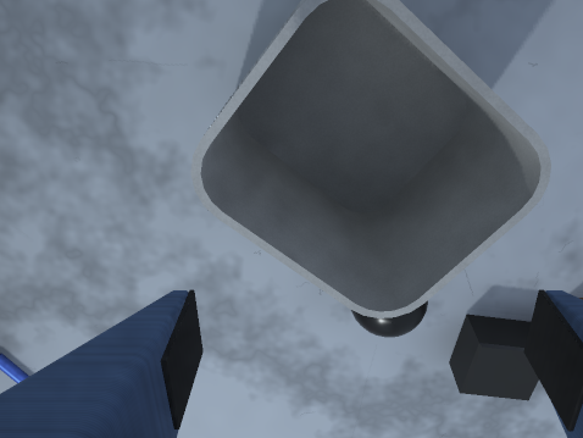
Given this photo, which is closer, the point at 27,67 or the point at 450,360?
the point at 27,67

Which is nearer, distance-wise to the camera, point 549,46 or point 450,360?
point 549,46

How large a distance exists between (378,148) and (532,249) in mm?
106

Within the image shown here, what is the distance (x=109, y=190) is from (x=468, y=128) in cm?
18.2

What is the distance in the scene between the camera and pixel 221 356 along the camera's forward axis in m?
0.300

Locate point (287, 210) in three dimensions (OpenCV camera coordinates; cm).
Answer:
(-0.2, -0.4, 19.4)

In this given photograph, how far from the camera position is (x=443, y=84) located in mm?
214

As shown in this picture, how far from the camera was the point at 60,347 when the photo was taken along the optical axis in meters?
0.301

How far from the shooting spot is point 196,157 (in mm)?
149

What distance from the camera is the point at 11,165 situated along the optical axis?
0.806ft

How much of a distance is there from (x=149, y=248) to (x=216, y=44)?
0.383 ft

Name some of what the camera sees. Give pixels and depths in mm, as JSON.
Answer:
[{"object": "block", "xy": [493, 359], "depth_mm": 256}, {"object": "bin", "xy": [367, 154], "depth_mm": 231}]

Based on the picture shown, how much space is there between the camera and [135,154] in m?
0.240

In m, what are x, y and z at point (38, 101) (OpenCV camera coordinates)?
(-0.120, -0.056, 0.230)

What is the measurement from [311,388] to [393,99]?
0.193m

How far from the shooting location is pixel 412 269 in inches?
7.30

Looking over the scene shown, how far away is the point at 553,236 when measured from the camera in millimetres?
250
